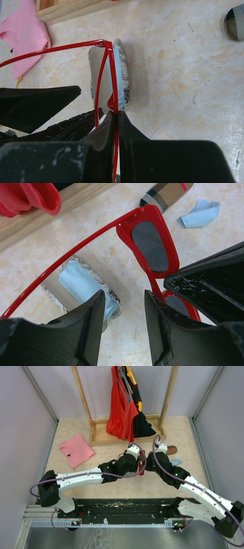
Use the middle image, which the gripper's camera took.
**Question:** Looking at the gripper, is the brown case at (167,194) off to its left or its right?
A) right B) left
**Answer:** A) right

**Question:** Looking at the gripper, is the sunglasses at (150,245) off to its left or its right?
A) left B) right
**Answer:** B) right

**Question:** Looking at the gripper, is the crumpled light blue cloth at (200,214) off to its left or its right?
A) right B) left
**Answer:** A) right

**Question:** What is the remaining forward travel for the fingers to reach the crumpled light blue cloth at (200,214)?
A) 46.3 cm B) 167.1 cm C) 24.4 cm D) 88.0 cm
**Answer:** C) 24.4 cm

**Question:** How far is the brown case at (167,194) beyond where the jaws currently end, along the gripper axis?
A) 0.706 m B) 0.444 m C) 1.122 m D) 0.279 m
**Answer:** D) 0.279 m

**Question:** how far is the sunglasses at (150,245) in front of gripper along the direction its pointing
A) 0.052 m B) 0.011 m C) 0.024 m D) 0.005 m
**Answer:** C) 0.024 m

